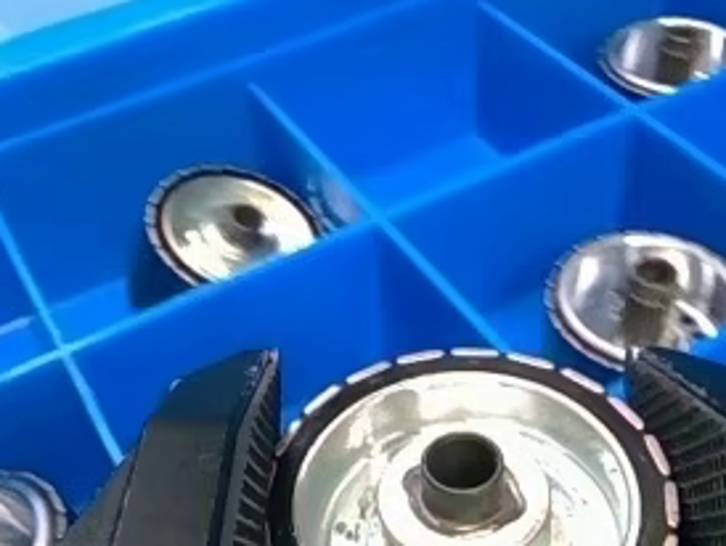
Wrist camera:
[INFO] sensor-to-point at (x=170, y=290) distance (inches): 7
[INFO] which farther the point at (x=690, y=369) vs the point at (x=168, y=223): point at (x=168, y=223)
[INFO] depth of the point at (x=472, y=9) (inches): 9
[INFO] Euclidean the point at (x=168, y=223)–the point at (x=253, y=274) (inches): 1
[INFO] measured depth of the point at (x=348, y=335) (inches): 7
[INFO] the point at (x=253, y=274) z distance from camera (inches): 7
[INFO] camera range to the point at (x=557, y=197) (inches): 8
